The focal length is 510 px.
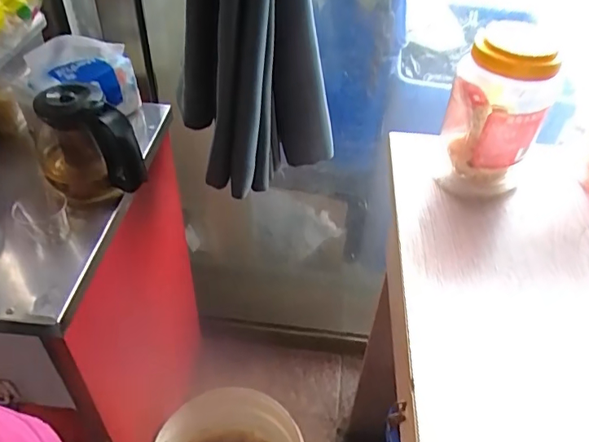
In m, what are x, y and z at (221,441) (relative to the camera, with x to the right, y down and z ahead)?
(-0.148, 0.444, 1.025)

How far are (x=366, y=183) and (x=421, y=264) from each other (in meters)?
0.777

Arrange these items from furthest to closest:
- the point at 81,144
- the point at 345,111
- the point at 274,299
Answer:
the point at 274,299
the point at 345,111
the point at 81,144

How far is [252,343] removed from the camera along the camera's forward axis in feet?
4.332

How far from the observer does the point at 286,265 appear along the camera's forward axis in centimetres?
146.8

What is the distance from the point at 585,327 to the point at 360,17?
0.680 m

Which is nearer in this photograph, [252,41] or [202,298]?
[252,41]

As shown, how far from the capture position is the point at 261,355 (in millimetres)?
1316

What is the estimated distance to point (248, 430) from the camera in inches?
40.00

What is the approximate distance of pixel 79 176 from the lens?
2.089 feet

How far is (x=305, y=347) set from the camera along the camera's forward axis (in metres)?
1.319

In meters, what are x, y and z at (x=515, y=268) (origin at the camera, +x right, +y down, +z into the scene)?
(0.220, 0.047, 0.503)

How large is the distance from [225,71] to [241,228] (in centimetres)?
86.5

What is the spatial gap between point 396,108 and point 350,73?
0.294m

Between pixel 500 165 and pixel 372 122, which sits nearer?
pixel 500 165

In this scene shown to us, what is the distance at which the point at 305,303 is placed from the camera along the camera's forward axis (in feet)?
5.065

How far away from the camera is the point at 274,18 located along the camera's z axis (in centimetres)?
54.7

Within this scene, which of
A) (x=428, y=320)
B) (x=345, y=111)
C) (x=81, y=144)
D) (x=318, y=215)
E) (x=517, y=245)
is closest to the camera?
(x=428, y=320)

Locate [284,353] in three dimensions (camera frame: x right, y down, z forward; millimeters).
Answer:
(-25, 344, 1319)

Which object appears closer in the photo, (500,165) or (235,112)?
(500,165)

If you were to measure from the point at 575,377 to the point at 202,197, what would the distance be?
3.488 feet

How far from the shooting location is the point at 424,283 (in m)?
0.478

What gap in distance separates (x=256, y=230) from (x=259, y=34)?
89.2 centimetres
